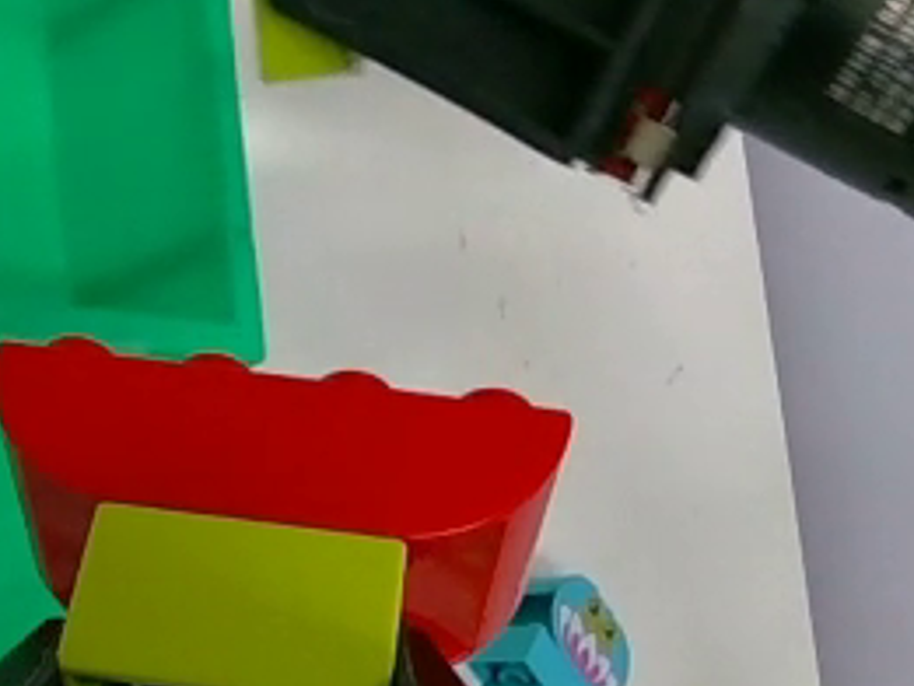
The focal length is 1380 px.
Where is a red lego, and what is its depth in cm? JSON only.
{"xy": [449, 474], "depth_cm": 14.2}
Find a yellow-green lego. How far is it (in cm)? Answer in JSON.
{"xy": [232, 645], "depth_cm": 12.9}
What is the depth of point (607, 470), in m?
0.664
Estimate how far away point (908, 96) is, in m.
0.270
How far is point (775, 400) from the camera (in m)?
0.798
